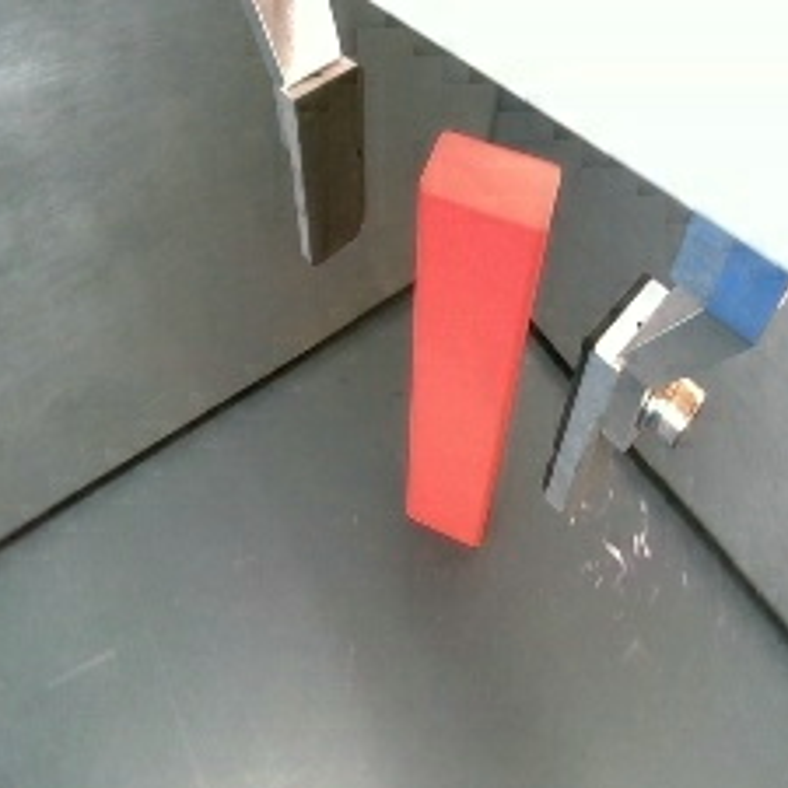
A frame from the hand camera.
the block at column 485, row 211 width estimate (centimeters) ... 3.8
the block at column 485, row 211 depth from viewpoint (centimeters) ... 16.2
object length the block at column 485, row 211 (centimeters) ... 14.7
